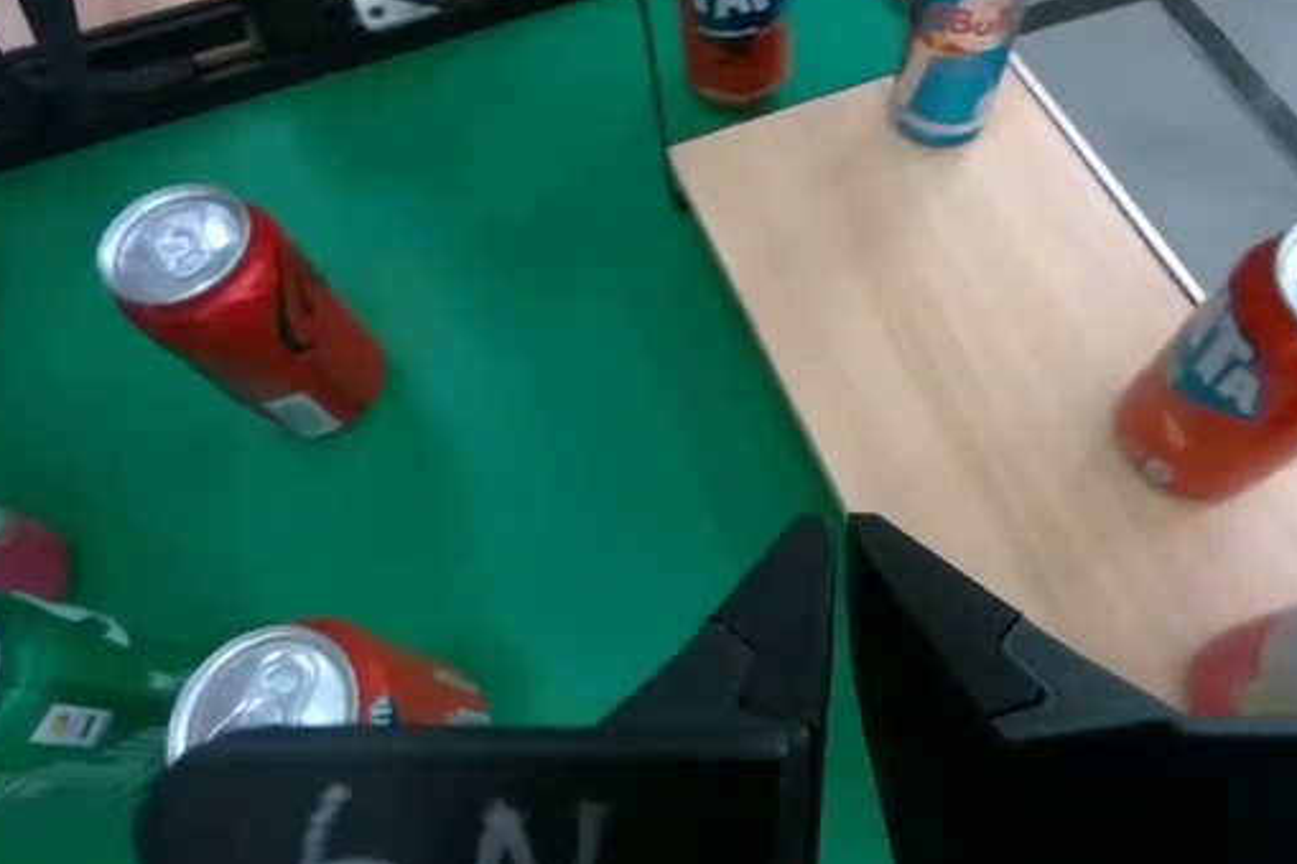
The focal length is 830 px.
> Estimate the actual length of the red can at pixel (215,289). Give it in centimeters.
12.5 centimetres.
